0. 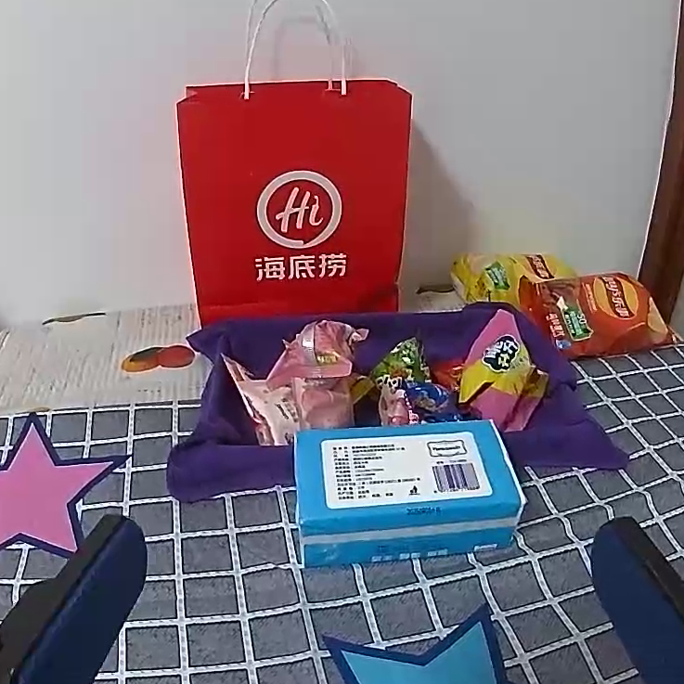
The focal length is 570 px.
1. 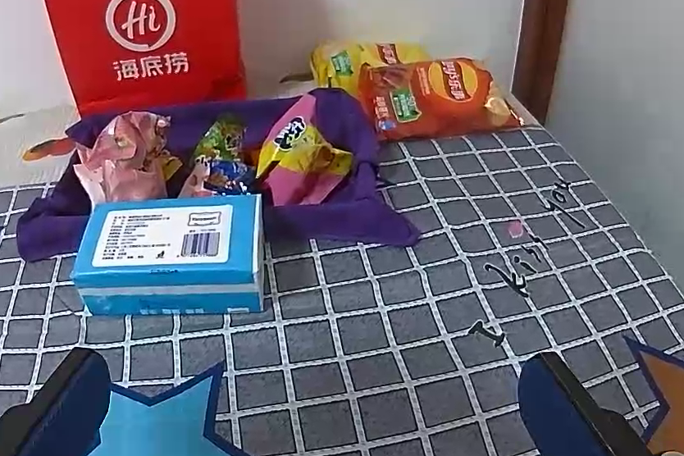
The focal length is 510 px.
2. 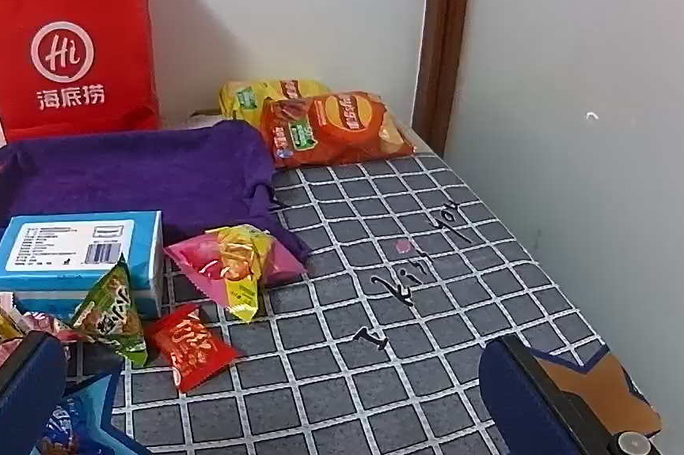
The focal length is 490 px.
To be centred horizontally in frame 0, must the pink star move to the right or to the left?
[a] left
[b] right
b
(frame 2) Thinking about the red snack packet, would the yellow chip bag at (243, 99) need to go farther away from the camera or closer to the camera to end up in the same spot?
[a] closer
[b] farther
a
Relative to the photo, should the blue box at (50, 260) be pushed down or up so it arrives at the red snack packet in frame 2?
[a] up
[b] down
b
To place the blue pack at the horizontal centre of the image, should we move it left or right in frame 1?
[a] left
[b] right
b
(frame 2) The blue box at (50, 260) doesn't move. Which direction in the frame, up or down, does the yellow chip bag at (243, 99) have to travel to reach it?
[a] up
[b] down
b
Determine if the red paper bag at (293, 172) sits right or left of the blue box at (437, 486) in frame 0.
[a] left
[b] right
a
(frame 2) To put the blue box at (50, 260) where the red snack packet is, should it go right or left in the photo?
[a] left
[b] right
b
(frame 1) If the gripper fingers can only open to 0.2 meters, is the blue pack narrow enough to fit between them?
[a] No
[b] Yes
b
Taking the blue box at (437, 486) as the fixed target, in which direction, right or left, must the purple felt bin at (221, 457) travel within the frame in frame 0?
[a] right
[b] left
a
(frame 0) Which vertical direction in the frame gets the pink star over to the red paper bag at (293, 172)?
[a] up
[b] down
a
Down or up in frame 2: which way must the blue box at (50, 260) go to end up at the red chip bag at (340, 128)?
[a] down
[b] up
b
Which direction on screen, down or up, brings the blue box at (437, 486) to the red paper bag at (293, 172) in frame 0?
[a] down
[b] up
b
